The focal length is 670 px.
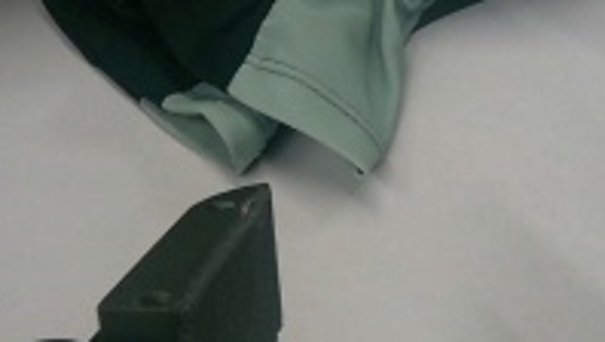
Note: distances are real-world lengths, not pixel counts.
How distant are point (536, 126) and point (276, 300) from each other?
4.81 inches

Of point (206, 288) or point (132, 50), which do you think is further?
point (132, 50)

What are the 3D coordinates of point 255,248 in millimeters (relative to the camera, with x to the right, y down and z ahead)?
(-6, 11, 98)

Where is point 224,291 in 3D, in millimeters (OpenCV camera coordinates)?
(-9, 15, 85)

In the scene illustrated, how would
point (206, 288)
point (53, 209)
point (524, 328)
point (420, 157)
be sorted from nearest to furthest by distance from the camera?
point (206, 288) → point (524, 328) → point (420, 157) → point (53, 209)

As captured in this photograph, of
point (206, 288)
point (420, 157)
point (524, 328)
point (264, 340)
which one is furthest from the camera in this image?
point (420, 157)

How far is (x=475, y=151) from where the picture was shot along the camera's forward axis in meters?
0.200

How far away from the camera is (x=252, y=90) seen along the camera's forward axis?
21.4 cm

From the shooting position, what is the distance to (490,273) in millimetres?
174

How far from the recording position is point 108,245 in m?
0.229

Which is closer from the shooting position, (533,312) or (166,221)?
(533,312)

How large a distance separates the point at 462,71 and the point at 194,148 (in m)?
0.095

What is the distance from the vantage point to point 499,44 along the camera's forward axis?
0.221m

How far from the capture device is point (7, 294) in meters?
0.232

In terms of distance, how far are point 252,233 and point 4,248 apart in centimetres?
17.5

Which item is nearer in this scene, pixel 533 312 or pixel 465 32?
pixel 533 312

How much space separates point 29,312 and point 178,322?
170 mm

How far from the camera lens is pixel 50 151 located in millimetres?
265

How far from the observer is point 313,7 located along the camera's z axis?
9.05 inches

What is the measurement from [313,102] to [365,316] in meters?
0.070

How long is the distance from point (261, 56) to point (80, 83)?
9.6 cm

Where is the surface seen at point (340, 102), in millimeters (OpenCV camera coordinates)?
(13, -21, 213)

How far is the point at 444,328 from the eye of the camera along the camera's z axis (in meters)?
0.170
